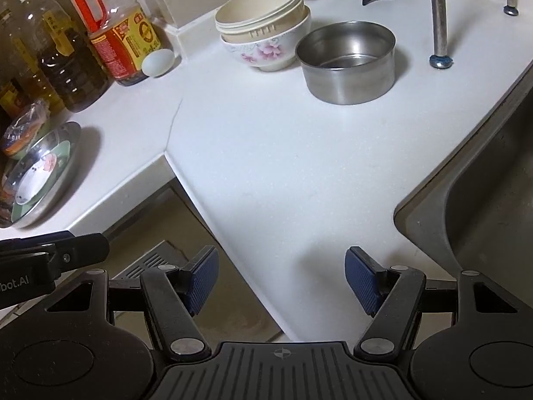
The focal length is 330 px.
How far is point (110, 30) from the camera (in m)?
0.461
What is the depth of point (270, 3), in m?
0.419
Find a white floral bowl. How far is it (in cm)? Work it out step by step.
Location: (271, 54)
Endpoints: (236, 59), (308, 32)
Apparent size = √((308 - 236)² + (59 - 32)²) = 77 px
Real size ≈ 9.5 cm
Distance = focal length × real size / apparent size = 330 × 9.5 / 77 = 40.7 cm
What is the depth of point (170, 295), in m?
0.077
